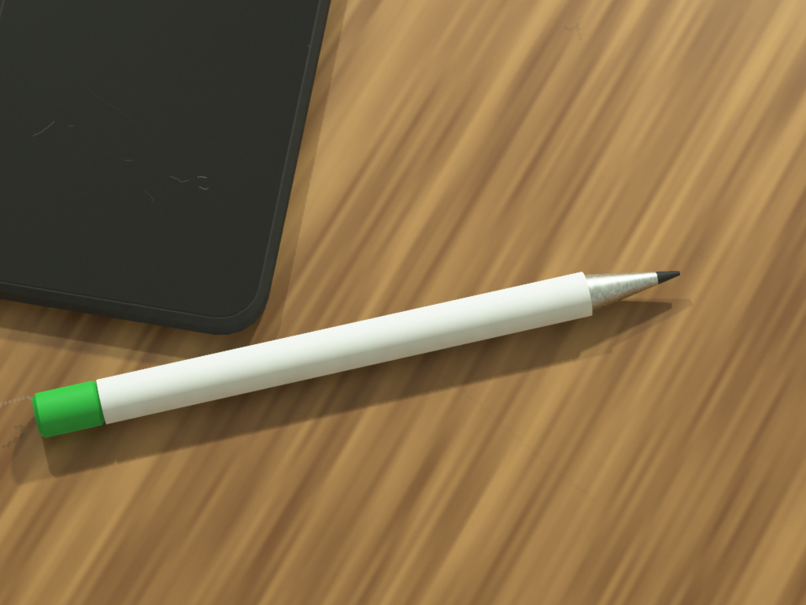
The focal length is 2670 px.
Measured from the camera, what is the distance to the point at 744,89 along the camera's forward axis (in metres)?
0.624

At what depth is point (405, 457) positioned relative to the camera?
0.593 m

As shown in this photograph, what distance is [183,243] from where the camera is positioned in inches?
23.70

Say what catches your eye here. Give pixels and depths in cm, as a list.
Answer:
- pen (334, 350): 59.1 cm

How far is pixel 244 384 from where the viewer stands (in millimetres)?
591

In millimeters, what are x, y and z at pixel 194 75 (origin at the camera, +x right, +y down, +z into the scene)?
(-48, -52, 617)

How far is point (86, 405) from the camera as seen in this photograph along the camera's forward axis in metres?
0.587

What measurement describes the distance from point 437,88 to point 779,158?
3.19 inches

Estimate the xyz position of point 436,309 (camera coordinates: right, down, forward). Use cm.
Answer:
(0.7, 0.2, 59.5)

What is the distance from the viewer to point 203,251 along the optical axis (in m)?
0.601

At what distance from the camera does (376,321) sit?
0.594 m

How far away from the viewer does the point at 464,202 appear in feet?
2.015

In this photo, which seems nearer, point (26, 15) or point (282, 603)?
point (282, 603)

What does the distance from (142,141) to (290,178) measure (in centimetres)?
3.5

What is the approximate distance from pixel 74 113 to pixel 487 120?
95 millimetres

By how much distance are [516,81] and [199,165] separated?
77 millimetres
